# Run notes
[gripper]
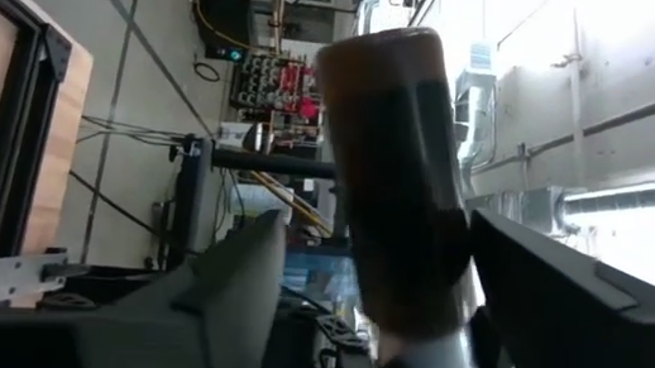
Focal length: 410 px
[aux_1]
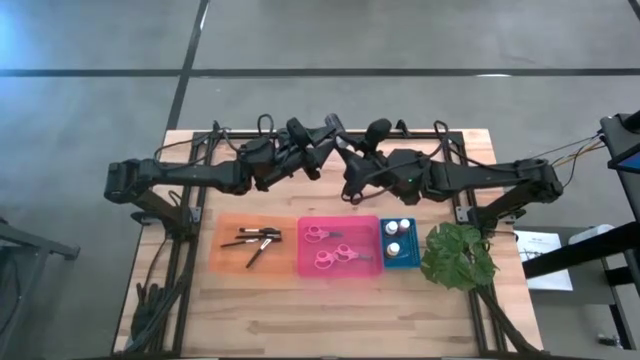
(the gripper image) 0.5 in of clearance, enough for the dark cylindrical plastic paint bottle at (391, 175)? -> no
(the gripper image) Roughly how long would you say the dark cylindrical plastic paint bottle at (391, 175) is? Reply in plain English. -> Roughly 2.8 in at its longest.
